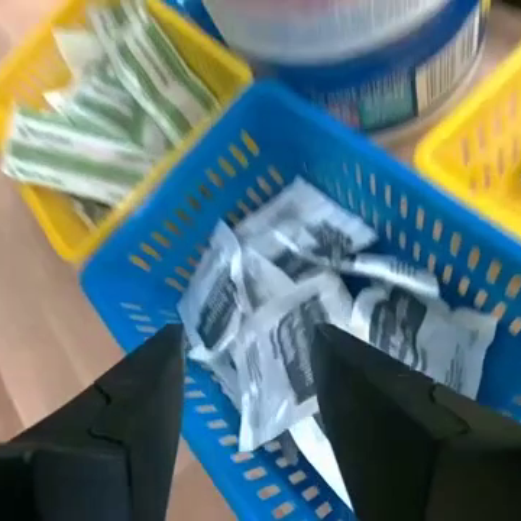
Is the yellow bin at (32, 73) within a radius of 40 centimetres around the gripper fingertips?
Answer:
yes
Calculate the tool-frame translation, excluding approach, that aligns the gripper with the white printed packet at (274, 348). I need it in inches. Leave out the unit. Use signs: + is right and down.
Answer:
[+0.5, +1.3]
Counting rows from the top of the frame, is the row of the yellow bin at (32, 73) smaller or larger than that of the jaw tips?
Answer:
smaller
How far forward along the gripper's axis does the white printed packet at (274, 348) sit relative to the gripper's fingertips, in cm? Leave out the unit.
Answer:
4.9
